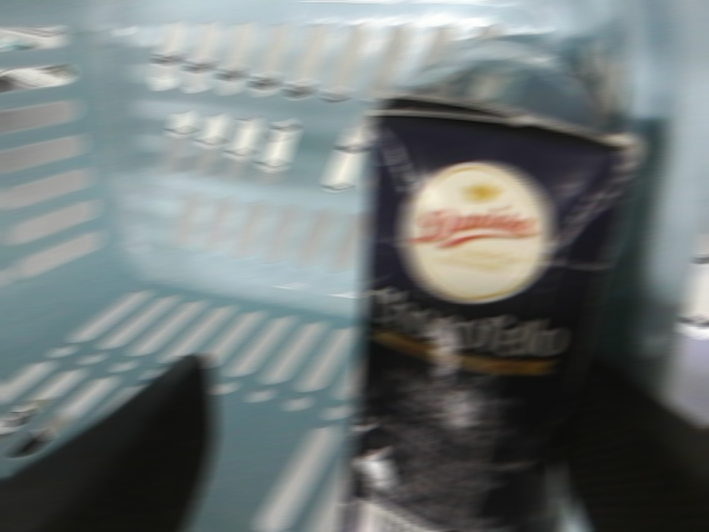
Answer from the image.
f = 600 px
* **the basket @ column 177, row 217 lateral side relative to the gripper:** Left
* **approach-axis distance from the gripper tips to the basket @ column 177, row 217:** 7.8 in
